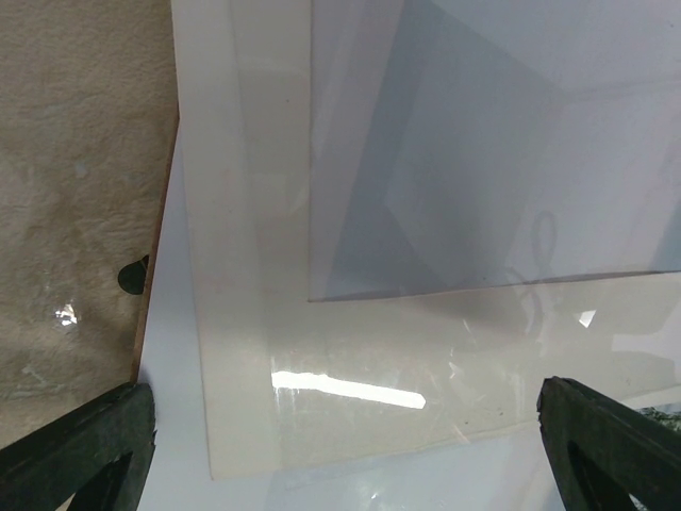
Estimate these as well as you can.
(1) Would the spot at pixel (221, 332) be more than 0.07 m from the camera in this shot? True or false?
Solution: true
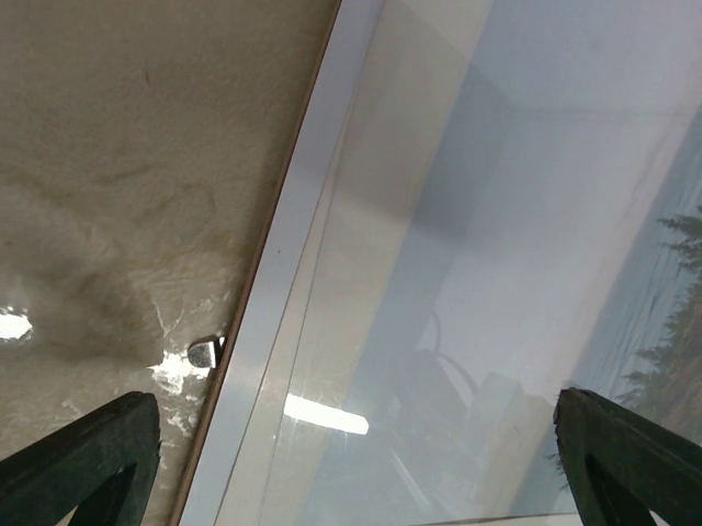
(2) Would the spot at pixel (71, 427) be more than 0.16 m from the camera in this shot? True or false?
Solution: false
